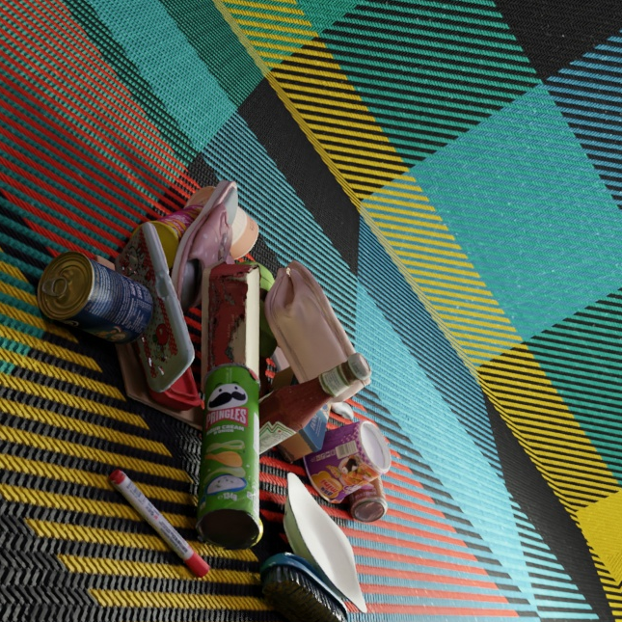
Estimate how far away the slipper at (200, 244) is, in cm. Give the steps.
Opposite edges: (237, 186), (172, 282)
Real span across the line of sight ≈ 16.1 cm
Apparent span = √((237 − 172)² + (282 − 186)²) = 116 px
Focal length ≈ 880 px
Depth = focal length × real span / apparent span = 880 × 16.1 / 116 = 122.1 cm
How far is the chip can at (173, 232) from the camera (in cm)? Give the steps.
Opposite edges: (201, 205), (169, 267)
Real span across the line of sight ≈ 10.1 cm
Apparent span = √((201 − 169)² + (267 − 205)²) = 70 px
Depth = focal length × real span / apparent span = 880 × 10.1 / 70 = 127.0 cm
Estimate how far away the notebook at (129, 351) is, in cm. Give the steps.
Opposite edges: (95, 259), (202, 415)
Real span across the line of sight ≈ 23.3 cm
Apparent span = √((202 − 95)² + (415 − 259)²) = 189 px
Depth = focal length × real span / apparent span = 880 × 23.3 / 189 = 108.5 cm
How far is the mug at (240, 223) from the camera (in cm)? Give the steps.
Opposite edges: (195, 191), (249, 253)
Real span across the line of sight ≈ 13.7 cm
Apparent span = √((249 − 195)² + (253 − 191)²) = 82 px
Depth = focal length × real span / apparent span = 880 × 13.7 / 82 = 147.0 cm
